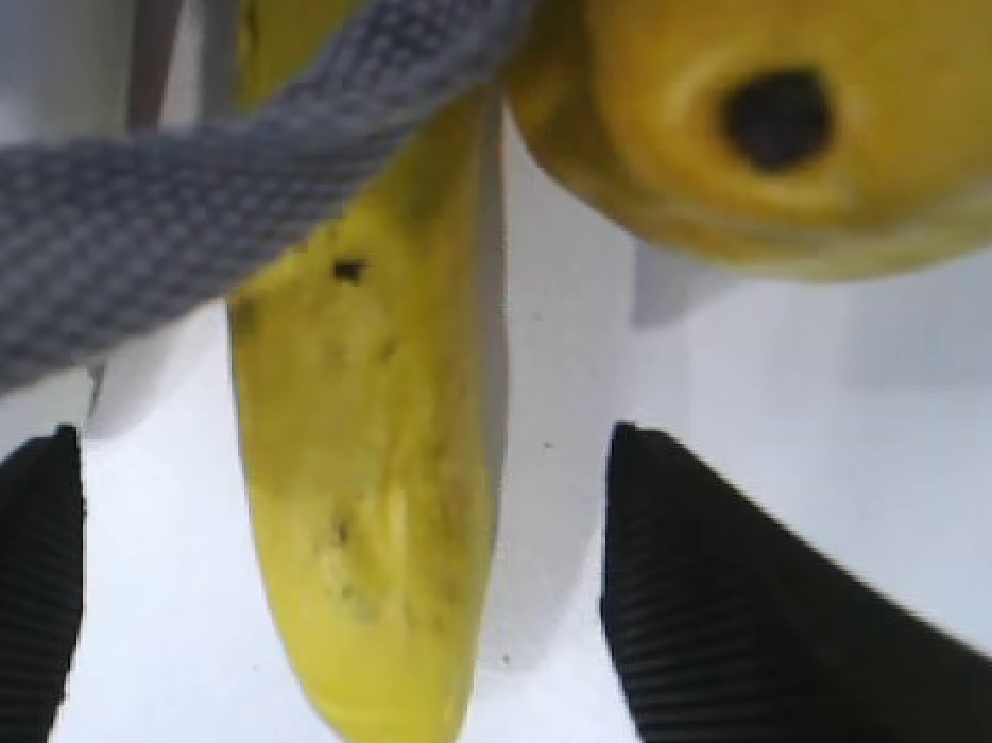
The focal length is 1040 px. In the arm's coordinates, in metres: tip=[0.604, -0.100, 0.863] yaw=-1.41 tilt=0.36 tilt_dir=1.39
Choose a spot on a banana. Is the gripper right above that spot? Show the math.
Banana: at (374, 491)
Where the gripper would land: (336, 500)
Gap right in the image ≈ 0.005 m
Gap up in the image ≈ 0.002 m
Image right, in the arm's axes = (cos(yaw), sin(yaw)) = (cos(-1.41), sin(-1.41)) = (0.160, -0.987)
Image up, in the arm's axes = (-sin(yaw), cos(yaw)) = (0.987, 0.160)
Move = gap right × image right + gap up × image up = 0.005 × (0.160, -0.987) + 0.002 × (0.987, 0.160) = (0.003, -0.005) m
New position = tip + move = (0.604, -0.100) + (0.003, -0.005) = (0.607, -0.105) m
Distance to move = √(0.003² + (-0.005)²) = 0.006 m
Lined up (within 0.02 m)? 0.006 < 0.02, so yes
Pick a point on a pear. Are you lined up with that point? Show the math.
Pear: at (789, 66)
Where the gripper would land: (336, 500)
Gap right in the image ≈ 0.040 m
Gap up in the image ≈ 0.054 m
Image right, in the arm's axes = (cos(yaw), sin(yaw)) = (cos(-1.41), sin(-1.41)) = (0.160, -0.987)
Image up, in the arm's axes = (-sin(yaw), cos(yaw)) = (0.987, 0.160)
Move = gap right × image right + gap up × image up = 0.040 × (0.160, -0.987) + 0.054 × (0.987, 0.160) = (0.060, -0.031) m
New position = tip + move = (0.604, -0.100) + (0.060, -0.031) = (0.664, -0.131) m
Distance to move = √(0.060² + (-0.031)²) = 0.068 m
Lined up (within 0.02 m)? 0.068 ≥ 0.02, so no
